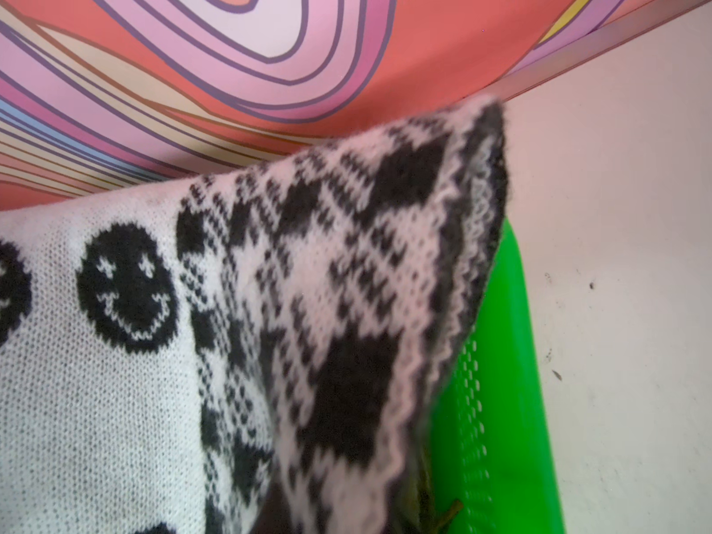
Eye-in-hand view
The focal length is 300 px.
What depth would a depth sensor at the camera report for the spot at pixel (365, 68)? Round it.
24 cm

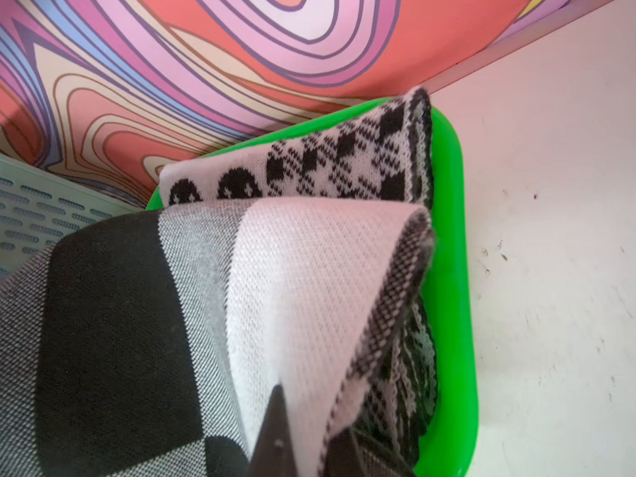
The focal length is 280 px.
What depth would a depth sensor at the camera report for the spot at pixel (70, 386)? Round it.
14 cm

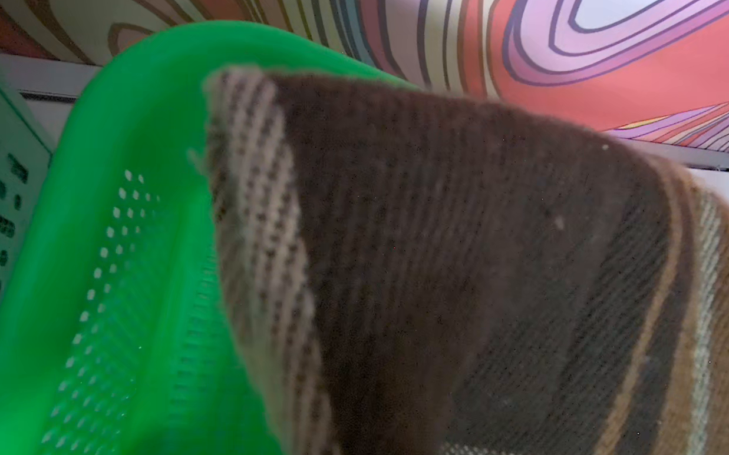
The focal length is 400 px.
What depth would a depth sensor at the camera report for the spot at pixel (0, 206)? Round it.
17 cm

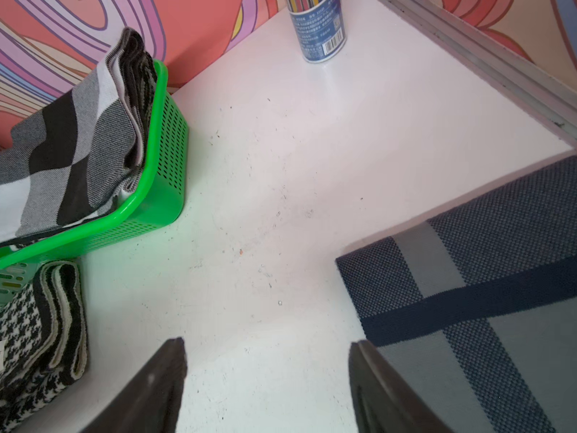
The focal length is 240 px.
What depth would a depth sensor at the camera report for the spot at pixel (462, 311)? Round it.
19 cm

